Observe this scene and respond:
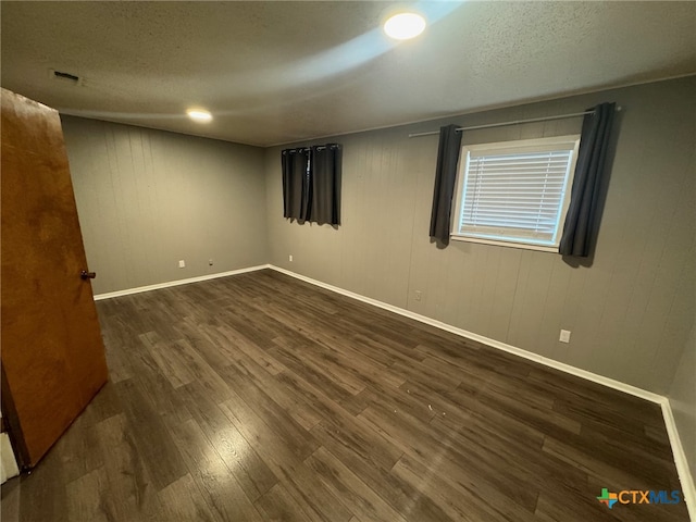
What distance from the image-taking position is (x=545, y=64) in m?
1.66

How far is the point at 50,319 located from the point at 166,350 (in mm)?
1063

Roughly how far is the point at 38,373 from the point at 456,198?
3400mm

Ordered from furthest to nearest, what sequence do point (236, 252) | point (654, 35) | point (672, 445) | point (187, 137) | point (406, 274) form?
point (236, 252), point (187, 137), point (406, 274), point (672, 445), point (654, 35)

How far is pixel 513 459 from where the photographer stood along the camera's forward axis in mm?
1542

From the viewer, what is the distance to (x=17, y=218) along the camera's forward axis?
1.34 metres

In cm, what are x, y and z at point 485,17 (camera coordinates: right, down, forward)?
(66, -116, 127)

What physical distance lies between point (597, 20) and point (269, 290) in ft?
13.3

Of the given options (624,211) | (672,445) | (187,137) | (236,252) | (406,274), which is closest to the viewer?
(672,445)

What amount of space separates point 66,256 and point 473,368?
10.3ft

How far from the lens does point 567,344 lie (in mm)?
2355

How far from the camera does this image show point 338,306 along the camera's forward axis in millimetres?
3660

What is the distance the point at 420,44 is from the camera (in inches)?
58.9

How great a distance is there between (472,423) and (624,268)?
1679 millimetres

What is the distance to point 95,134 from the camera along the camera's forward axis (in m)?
3.29

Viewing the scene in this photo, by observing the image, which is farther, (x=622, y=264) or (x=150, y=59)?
(x=622, y=264)

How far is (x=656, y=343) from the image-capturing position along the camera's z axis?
6.51 feet

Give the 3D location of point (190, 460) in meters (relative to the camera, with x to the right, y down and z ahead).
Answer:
(-0.87, 1.10, 1.47)

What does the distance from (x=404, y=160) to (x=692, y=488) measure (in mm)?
3161

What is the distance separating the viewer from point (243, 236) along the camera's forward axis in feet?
16.2

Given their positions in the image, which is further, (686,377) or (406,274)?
(406,274)

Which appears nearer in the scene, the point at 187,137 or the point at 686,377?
the point at 686,377

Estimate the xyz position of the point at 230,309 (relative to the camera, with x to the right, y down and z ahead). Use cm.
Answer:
(-151, 62, 340)
